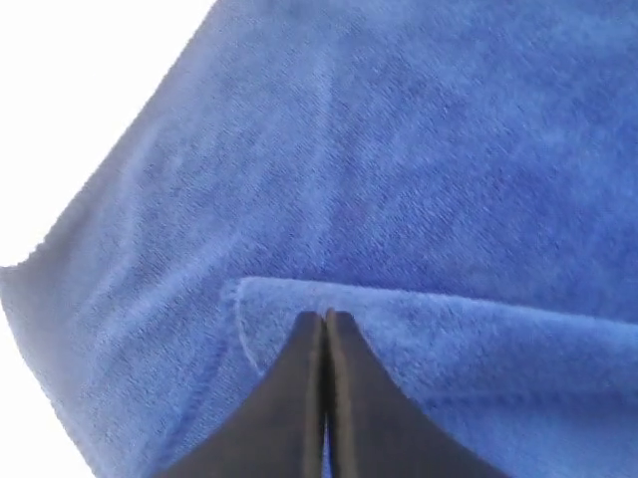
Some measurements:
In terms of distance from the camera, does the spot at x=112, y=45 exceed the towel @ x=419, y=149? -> Yes.
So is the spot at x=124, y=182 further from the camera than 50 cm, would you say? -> No.
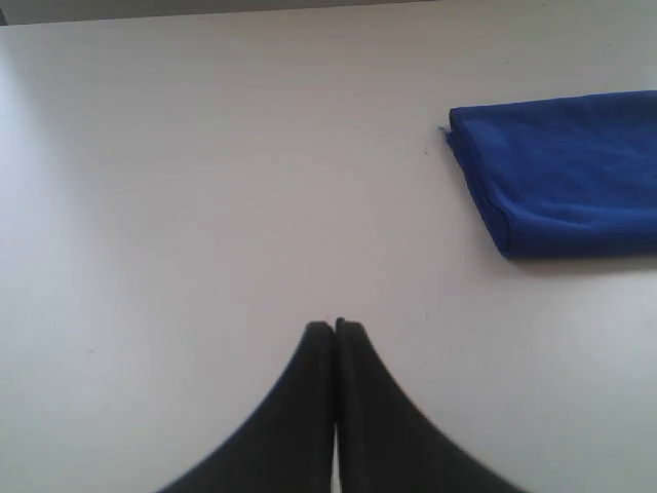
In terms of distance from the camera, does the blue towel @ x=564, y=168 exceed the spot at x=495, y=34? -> No.
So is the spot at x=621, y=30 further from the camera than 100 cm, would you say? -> No.
